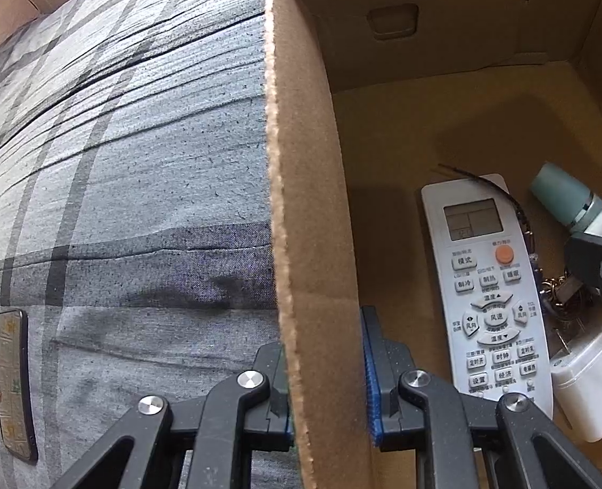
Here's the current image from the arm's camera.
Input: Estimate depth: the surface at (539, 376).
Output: 107 mm
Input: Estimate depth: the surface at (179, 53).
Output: 300 mm
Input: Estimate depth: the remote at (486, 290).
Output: 130 mm
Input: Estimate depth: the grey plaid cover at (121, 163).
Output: 255 mm
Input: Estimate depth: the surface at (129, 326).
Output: 194 mm
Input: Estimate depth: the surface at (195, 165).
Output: 228 mm
